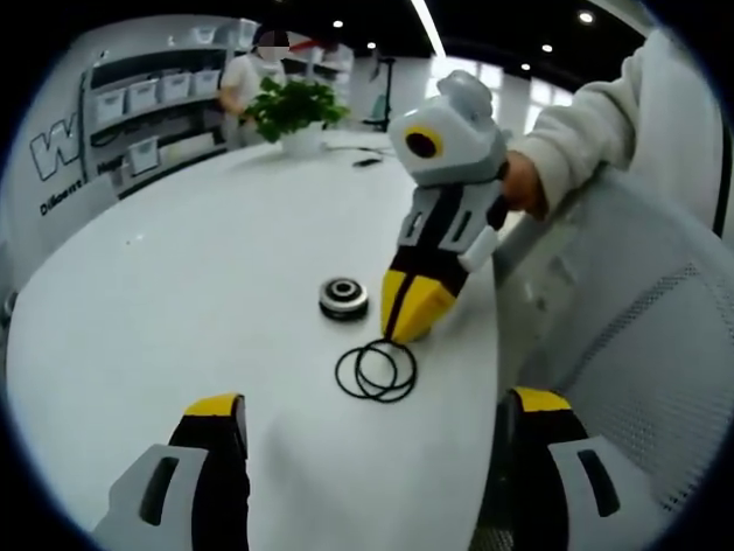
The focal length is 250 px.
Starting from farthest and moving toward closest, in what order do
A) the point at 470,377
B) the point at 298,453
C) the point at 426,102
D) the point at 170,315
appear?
the point at 170,315
the point at 470,377
the point at 426,102
the point at 298,453

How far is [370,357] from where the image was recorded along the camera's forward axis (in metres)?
0.180

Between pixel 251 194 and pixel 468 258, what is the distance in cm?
46.8

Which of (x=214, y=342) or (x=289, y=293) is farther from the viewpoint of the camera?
(x=289, y=293)

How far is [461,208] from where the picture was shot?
0.164 m

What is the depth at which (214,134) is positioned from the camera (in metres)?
1.923

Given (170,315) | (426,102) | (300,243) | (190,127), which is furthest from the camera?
(190,127)

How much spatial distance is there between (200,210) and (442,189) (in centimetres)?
45.1

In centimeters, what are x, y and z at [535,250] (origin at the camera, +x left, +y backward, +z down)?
(-21.6, -26.5, -3.4)

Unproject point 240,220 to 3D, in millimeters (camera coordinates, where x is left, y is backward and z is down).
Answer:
(205, -360, -91)

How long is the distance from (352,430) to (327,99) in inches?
33.73

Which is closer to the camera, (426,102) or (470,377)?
(426,102)

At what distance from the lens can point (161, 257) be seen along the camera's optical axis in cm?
27.1

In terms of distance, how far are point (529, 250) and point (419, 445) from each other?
27.4cm

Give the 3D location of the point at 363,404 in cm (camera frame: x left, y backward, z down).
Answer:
(0.3, -15.0, 8.6)

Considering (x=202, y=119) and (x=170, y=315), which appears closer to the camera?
(x=170, y=315)

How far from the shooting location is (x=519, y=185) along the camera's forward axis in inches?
6.84

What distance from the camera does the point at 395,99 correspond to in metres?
3.528

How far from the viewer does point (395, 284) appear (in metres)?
0.177

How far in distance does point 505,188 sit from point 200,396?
28.7 centimetres

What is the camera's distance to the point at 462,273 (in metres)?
0.155

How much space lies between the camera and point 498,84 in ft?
9.687

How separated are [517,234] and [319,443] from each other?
0.336 meters
